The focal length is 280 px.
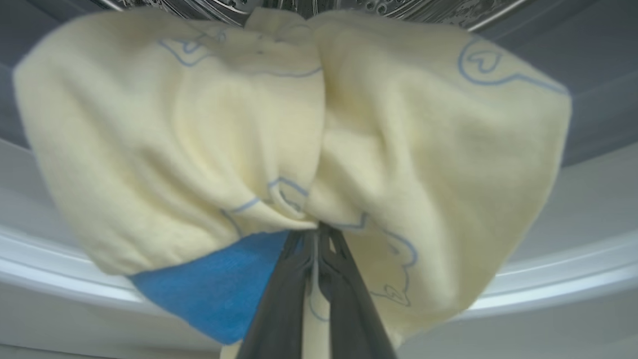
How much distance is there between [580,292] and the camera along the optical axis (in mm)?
129

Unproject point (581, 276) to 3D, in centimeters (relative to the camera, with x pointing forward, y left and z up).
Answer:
(12.8, -12.5, -4.7)

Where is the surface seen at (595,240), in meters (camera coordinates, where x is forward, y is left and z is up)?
(0.120, -0.124, -0.027)

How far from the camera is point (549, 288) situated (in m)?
0.134

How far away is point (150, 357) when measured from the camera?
0.684 ft

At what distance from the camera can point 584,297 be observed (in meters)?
0.129

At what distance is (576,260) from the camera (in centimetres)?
12.8

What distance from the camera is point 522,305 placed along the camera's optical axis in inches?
5.51

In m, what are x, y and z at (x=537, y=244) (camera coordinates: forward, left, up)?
(0.124, -0.099, -0.029)

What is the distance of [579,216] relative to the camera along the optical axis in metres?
0.109

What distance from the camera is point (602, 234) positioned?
117 millimetres

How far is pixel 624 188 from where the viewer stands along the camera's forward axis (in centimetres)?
9.6
